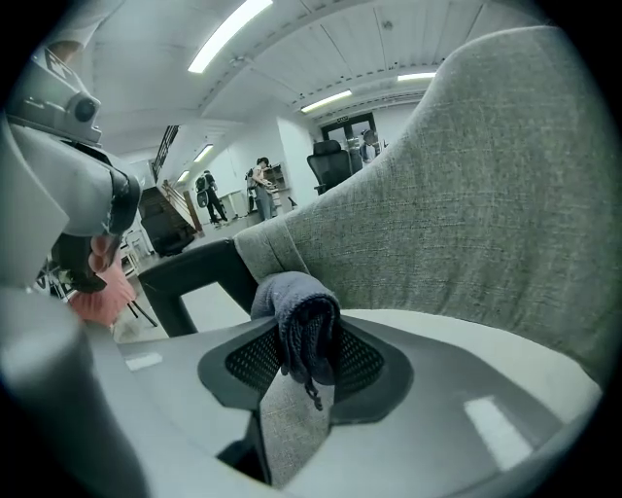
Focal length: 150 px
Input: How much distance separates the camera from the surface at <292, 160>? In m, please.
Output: about 3.02 m
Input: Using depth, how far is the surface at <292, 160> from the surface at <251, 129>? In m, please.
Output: about 1.35 m
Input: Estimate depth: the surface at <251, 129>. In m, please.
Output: about 2.86 m
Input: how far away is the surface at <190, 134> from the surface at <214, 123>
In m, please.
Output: about 0.96 m
